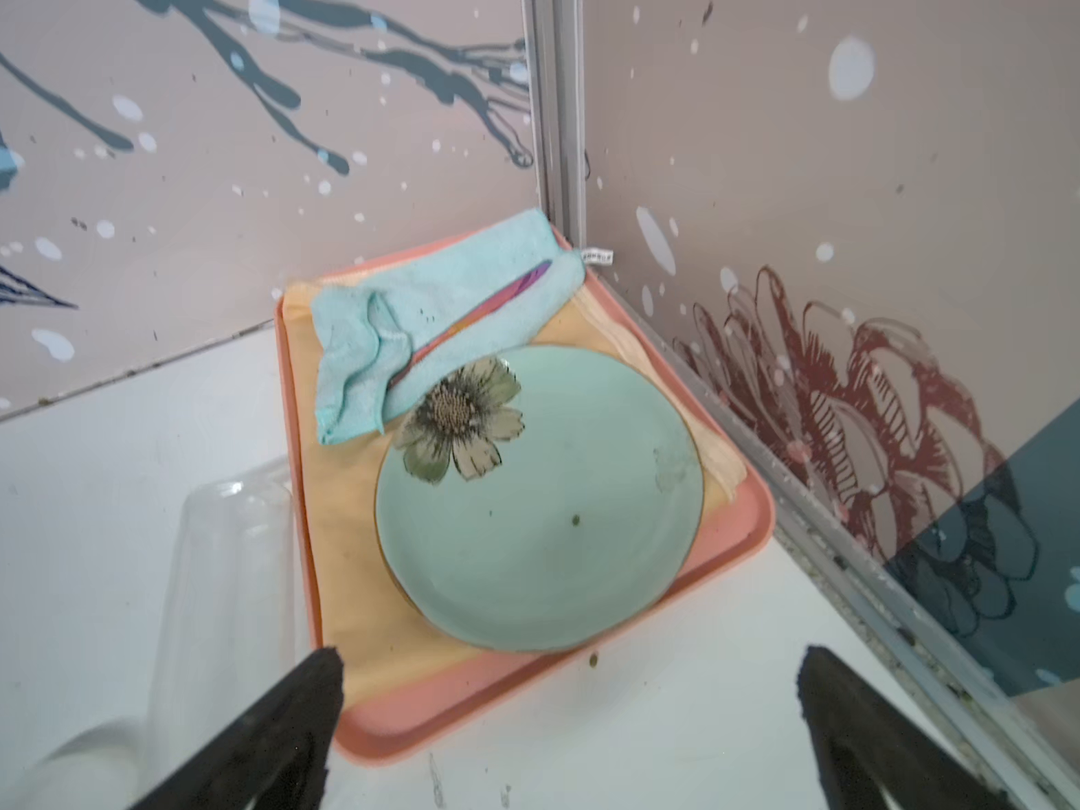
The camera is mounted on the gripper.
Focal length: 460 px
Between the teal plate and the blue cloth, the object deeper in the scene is the blue cloth.
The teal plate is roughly 194 mm across.
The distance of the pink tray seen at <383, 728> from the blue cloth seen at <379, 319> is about 269 mm.
